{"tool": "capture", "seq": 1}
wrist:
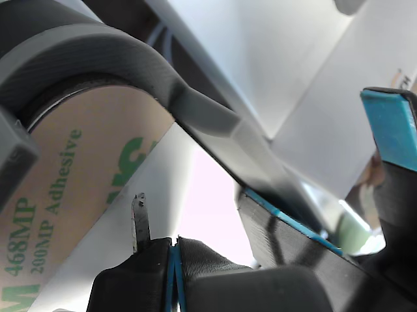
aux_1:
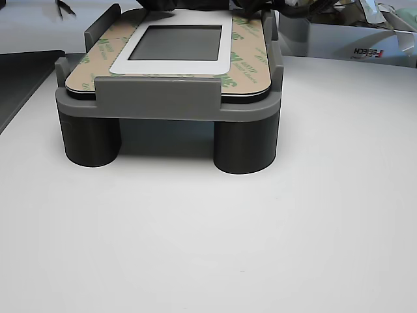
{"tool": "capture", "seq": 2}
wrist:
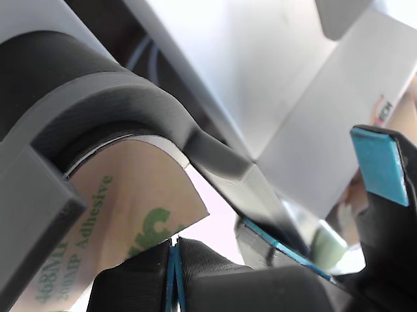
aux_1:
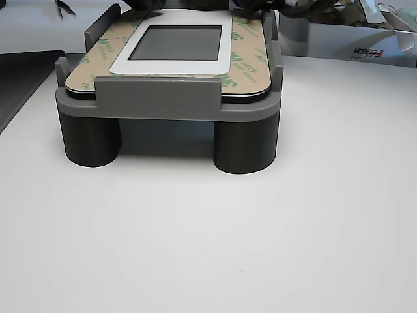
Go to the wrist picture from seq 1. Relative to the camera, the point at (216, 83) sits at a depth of 28.8 cm.
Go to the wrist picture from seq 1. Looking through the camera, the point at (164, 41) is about 24.3 cm away.
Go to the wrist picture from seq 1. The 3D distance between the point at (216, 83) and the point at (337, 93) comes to 10.5 cm.
